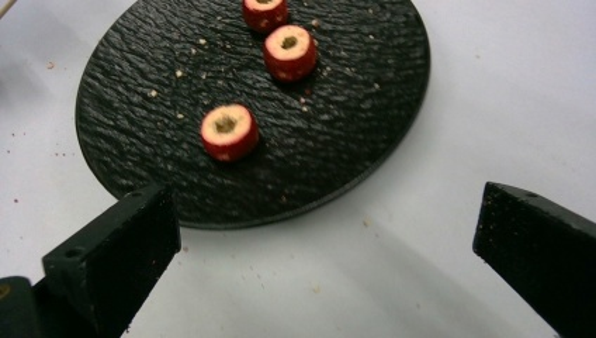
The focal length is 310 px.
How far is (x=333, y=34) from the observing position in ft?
0.630

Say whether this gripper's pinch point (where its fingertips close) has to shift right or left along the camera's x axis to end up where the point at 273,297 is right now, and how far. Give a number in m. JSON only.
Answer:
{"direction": "left", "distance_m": 0.020}

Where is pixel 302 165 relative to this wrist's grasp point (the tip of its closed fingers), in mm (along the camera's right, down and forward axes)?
(-6, -8, 38)

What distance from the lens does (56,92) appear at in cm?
22.2

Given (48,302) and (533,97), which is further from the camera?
(533,97)

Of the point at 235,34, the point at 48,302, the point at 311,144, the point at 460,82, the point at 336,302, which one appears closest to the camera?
the point at 48,302

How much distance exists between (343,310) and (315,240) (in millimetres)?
34

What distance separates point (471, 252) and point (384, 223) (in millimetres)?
40

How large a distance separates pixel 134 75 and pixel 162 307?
143mm

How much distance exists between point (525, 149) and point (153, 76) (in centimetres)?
22.0

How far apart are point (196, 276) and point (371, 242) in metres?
0.087

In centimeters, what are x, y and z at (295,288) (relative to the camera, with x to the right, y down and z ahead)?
(-0.1, 5.5, 14.2)

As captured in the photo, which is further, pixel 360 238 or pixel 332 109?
pixel 332 109

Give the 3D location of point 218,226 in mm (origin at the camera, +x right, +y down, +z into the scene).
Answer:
(-35, 26, 136)

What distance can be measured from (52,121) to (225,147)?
0.491ft

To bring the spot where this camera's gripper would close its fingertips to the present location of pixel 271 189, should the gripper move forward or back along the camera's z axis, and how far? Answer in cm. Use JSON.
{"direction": "forward", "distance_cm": 3.3}

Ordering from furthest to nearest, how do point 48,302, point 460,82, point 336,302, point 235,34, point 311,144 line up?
point 235,34, point 460,82, point 311,144, point 336,302, point 48,302

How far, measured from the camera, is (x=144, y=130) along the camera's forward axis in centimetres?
17.8

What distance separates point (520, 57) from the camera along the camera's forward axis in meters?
0.181

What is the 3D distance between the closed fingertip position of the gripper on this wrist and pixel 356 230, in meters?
0.049

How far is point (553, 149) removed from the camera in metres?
0.154

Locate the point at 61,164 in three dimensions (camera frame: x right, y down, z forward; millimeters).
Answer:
(-150, -3, 192)

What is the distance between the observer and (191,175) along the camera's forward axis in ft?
0.519

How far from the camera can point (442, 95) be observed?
177 mm

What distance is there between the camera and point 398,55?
16.9 cm

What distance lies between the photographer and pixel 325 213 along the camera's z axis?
15.6cm
